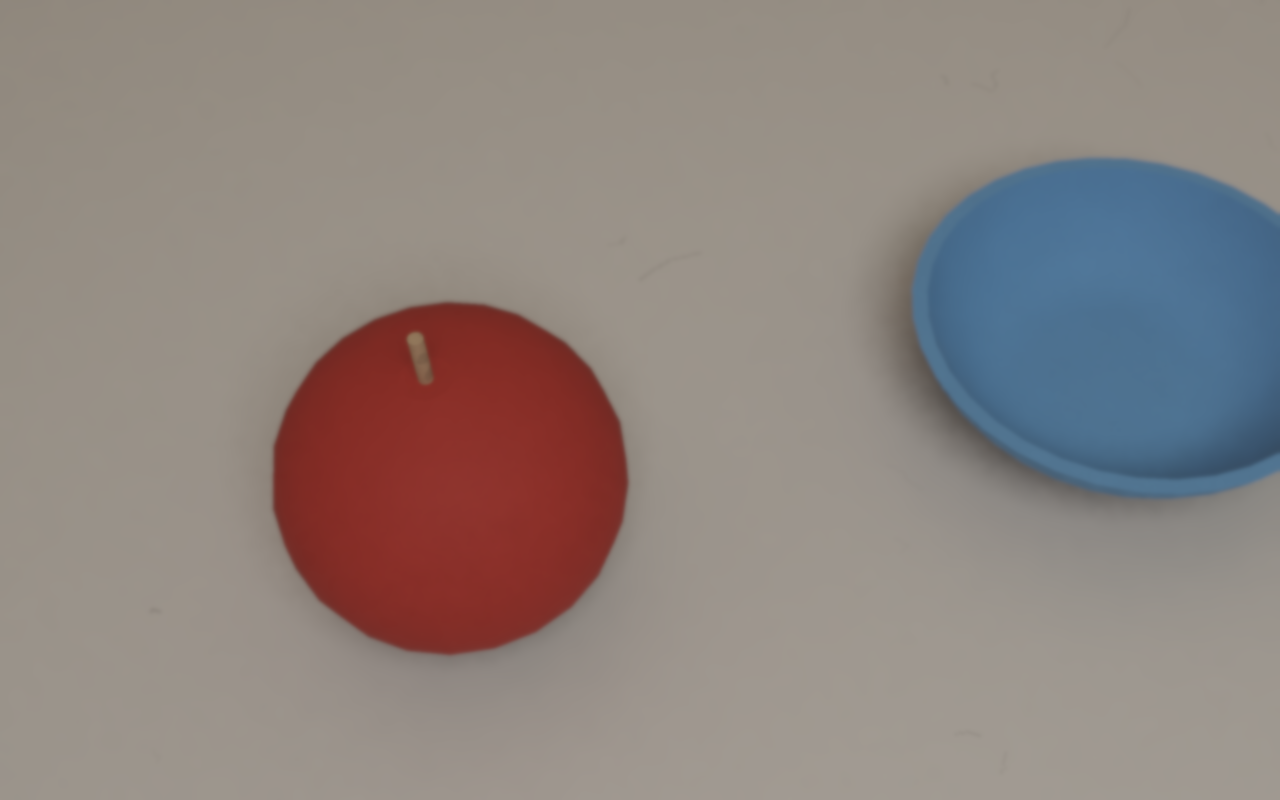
**Question:** Can you tell how far the bowl at (1111, 325) is from the camera?
**Answer:** Roughly 30.1 centimeters from the viewpoint.

**Question:** From the camera, how far is pixel (1058, 246)?
**Answer:** Roughly 30.7 centimeters from the viewpoint.

**Question:** Report the point-to-point distance between pixel (601, 441) and the bowl at (1111, 325).
**Answer:** Estimated: 12.1 centimeters.

**Question:** What is the depth value of pixel (910, 640)?
**Answer:** It's roughly 26.5 centimeters from the lens.

**Question:** Which of pixel (1052, 258) and pixel (473, 627) is the camera farther from?
**Answer:** The farther one is pixel (1052, 258).

**Question:** closer to camera: pixel (272, 386) or pixel (601, 441)?
**Answer:** Pixel (601, 441) is closest.

